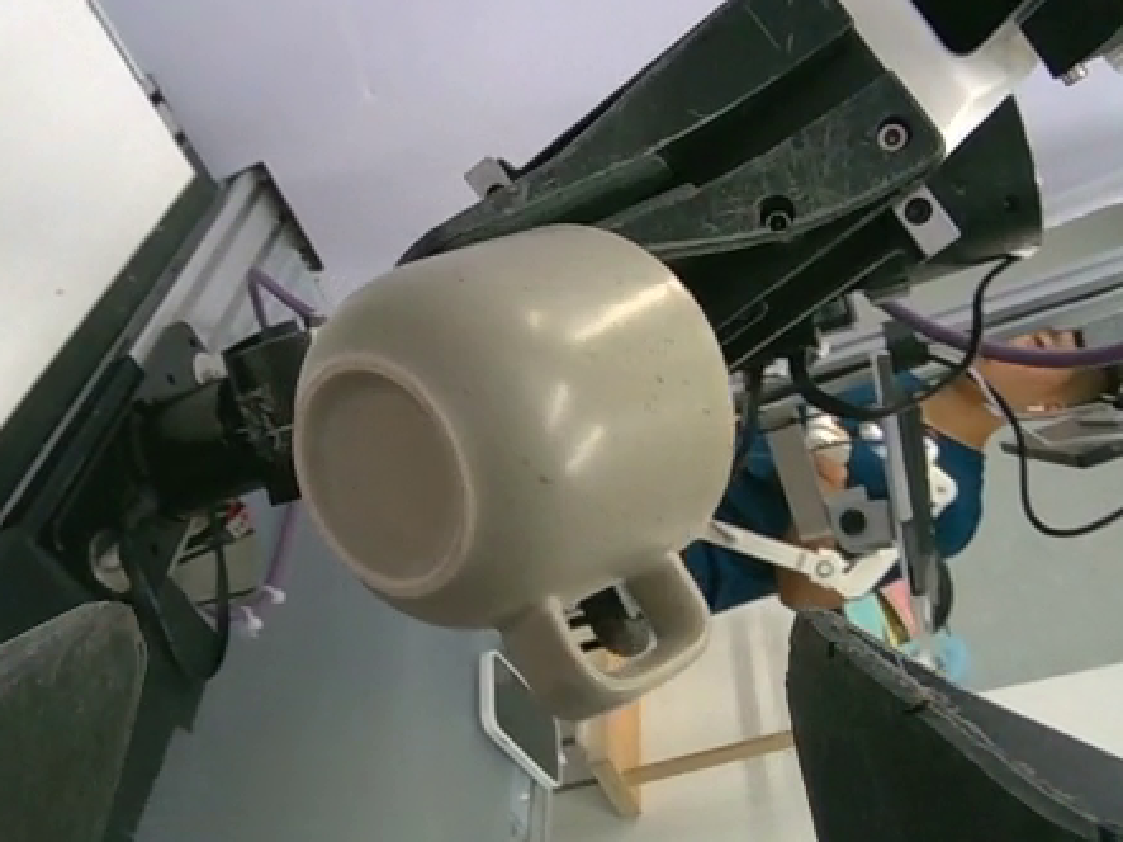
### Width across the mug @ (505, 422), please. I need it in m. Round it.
approx. 0.07 m

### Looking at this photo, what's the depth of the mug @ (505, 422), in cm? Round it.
approx. 16 cm

